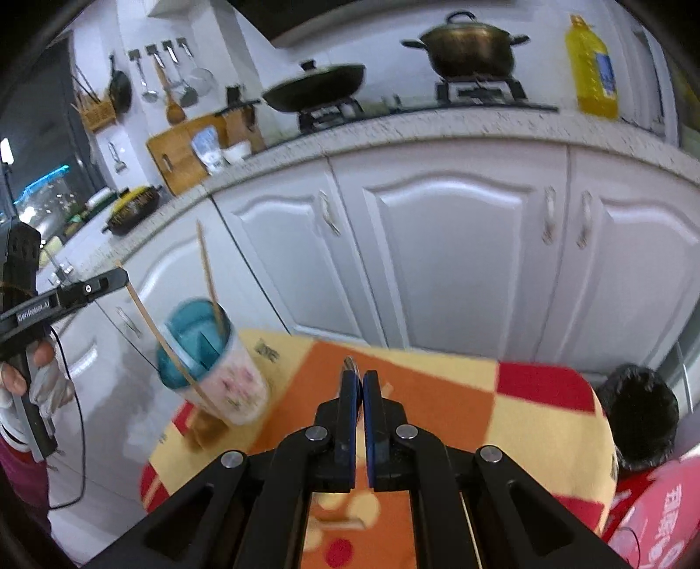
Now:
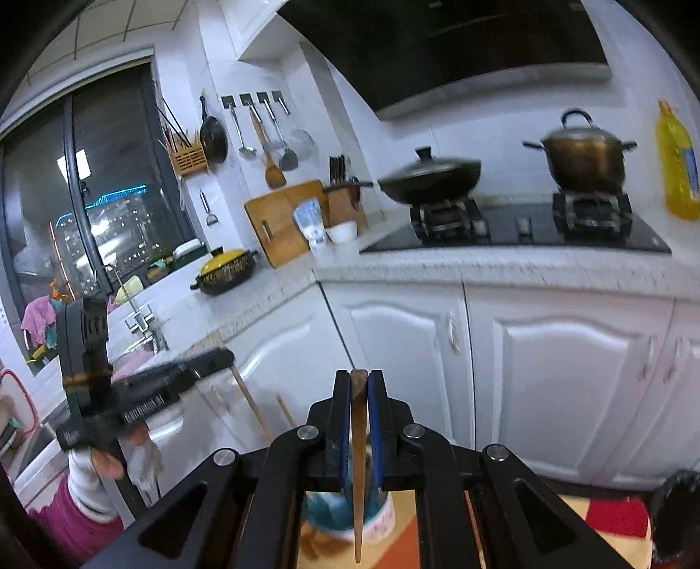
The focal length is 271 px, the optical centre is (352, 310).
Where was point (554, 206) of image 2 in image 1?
[439, 97]
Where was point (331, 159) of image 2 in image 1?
[228, 89]
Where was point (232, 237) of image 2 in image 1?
[139, 179]
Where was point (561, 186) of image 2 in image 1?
[443, 76]
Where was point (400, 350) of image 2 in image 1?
[288, 245]
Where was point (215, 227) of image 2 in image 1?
[123, 173]
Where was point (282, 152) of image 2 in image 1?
[183, 90]
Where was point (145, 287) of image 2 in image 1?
[63, 244]
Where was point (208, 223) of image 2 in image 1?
[117, 170]
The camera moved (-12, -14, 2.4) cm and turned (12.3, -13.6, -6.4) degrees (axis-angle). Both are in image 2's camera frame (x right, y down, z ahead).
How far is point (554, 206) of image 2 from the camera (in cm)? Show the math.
Match in image 1: (439, 97)
Lens distortion: too large to triangulate
Estimated depth ≈ 51.4 cm
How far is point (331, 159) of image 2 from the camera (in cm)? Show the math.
Match in image 1: (228, 89)
Lens distortion: too large to triangulate
Estimated depth ≈ 95.4 cm
